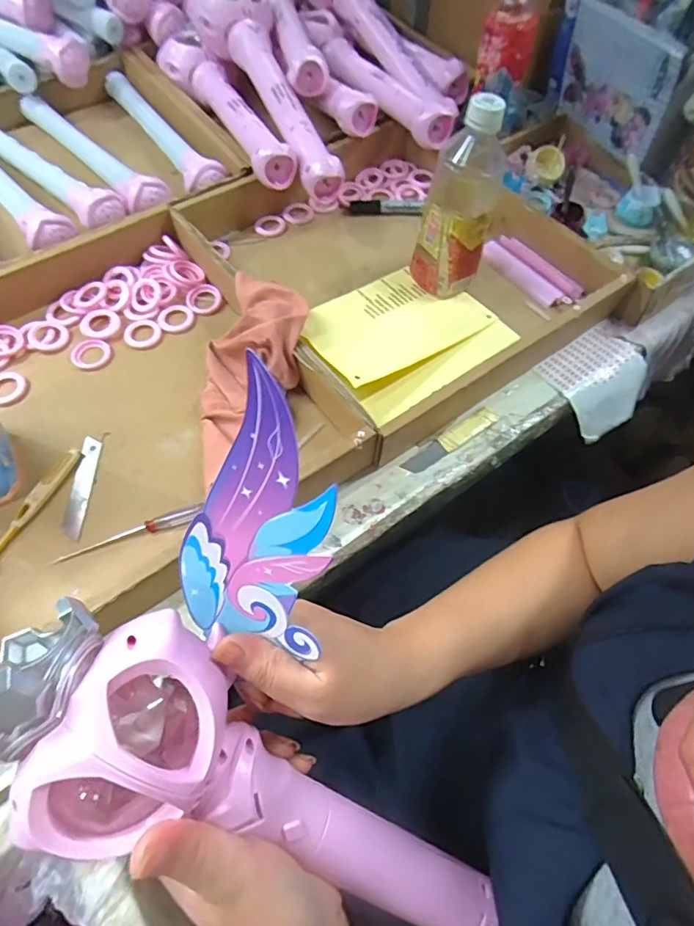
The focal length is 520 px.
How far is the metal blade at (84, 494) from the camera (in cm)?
45.7
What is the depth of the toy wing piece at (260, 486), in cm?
22.1
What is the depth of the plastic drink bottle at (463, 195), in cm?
52.6
